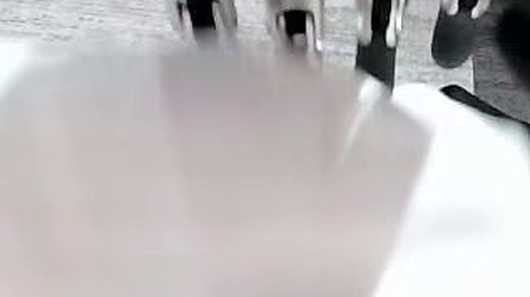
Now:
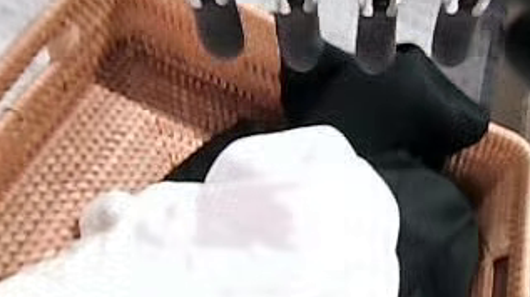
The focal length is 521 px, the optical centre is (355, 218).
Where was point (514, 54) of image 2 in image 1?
on the gripper
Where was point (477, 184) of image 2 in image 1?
out of view
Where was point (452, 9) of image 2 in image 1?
on the gripper
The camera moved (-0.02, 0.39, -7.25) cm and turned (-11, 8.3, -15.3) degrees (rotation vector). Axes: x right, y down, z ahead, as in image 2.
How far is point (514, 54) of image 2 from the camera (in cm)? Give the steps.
Match in image 1: it moves with the camera, so can't triangulate
Depth by eye ≈ 7.3 cm
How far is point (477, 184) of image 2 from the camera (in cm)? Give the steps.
Match in image 1: out of view, so can't triangulate
Depth by eye ≈ 49.8 cm
